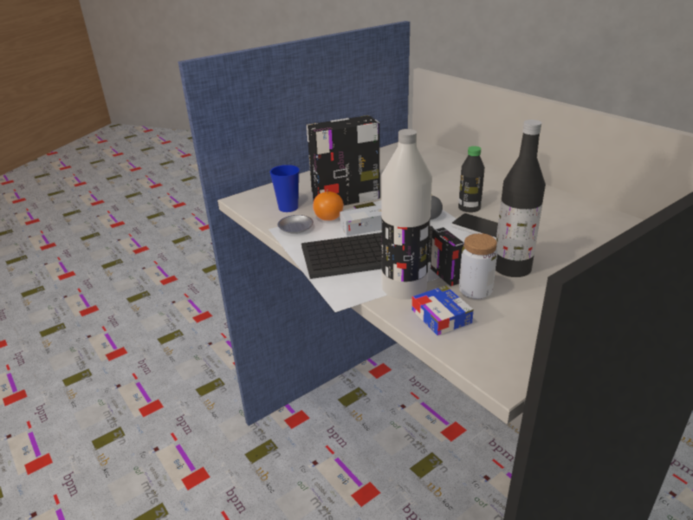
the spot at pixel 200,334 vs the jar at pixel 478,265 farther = spot at pixel 200,334
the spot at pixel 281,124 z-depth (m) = 1.55
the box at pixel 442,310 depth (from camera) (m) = 0.98
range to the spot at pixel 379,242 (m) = 1.21
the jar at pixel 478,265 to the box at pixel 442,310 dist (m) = 0.11
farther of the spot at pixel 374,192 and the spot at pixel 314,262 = spot at pixel 374,192
